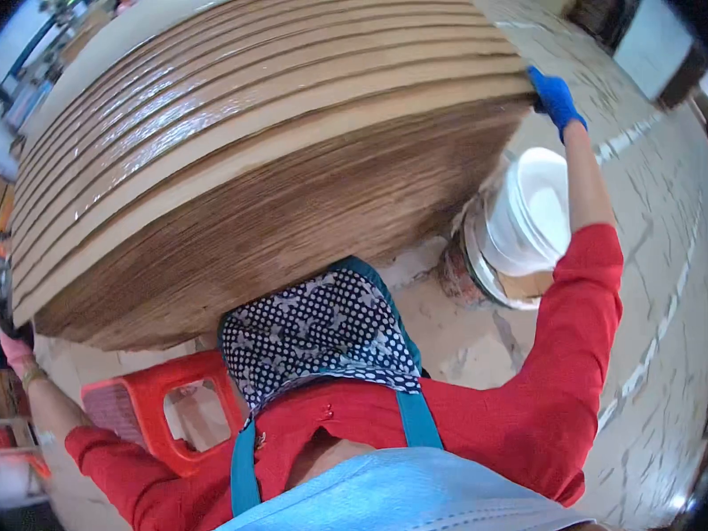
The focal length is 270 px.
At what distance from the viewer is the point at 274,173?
0.302 m

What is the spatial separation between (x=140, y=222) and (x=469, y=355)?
0.929 metres

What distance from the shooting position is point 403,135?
0.338 m

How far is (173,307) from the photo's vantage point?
1.561ft

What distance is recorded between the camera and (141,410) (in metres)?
0.382

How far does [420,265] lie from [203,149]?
759 millimetres

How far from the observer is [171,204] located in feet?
0.840

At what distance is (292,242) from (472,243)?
386mm

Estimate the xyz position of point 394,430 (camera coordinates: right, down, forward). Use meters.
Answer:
(0.036, 0.141, 0.202)

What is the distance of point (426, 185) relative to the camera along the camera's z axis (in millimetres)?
514

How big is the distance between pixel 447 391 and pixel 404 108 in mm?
339

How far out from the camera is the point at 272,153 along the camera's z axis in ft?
0.928

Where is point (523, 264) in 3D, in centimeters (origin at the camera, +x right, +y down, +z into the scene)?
(32.1, -0.4, 44.6)

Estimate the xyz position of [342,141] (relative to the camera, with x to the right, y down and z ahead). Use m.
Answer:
(-0.013, -0.149, 0.303)

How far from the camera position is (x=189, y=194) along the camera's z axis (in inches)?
10.29

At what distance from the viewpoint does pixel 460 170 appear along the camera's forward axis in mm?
515
